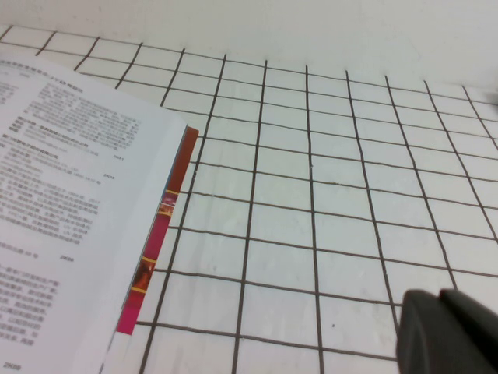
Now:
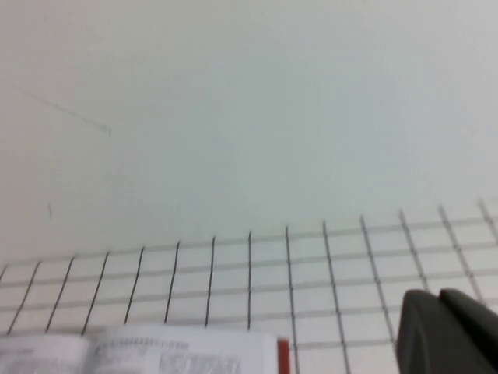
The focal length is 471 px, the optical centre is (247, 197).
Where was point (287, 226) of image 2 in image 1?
[226, 54]
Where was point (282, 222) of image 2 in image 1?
[222, 50]
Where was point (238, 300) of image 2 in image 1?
[154, 90]
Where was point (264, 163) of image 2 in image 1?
out of view
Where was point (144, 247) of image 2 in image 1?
[58, 31]
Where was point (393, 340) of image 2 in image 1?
[311, 151]
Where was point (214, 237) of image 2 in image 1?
[142, 42]
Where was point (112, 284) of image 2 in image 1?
[9, 46]
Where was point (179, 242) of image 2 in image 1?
[100, 36]
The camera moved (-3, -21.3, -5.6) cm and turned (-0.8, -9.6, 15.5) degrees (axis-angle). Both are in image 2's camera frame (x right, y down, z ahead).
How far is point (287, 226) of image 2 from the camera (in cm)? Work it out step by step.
Match in image 1: (226, 54)
Lens distortion: small
Without the rotation = (226, 54) rotated by (0.8, 9.6, -15.5) degrees = (266, 47)
Shift in y = 47 - 226 = -179 px
Pixels from centre = 47 - 197 = -150 px
Depth = (focal length * move down - pixels from centre * move ahead) / shift = (471 * (-21.3) - (-150) * (-5.6)) / (-179) = (-10032.3 - 840) / (-179) = -10872.3 / (-179) = 60.7 cm
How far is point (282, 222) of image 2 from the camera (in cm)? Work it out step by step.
Match in image 1: (222, 50)
Lens distortion: small
Without the rotation = (222, 50) rotated by (0.8, 9.6, -15.5) degrees = (261, 45)
Shift in y = 45 - 222 = -177 px
Pixels from centre = 45 - 197 = -152 px
Depth = (focal length * move down - pixels from centre * move ahead) / shift = (471 * (-21.3) - (-152) * (-5.6)) / (-177) = (-10032.3 - 851.2) / (-177) = -10883.5 / (-177) = 61.5 cm
